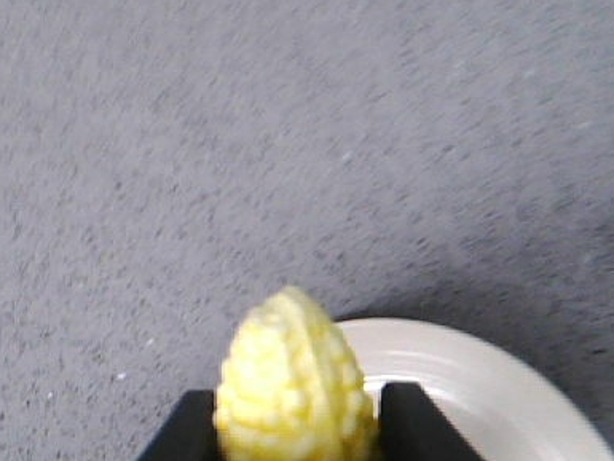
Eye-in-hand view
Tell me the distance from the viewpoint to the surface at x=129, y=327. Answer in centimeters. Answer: 39.3
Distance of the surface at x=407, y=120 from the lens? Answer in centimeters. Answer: 38.1
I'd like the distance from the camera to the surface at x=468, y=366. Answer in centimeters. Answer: 31.5
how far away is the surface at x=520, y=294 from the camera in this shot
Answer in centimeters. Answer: 34.1
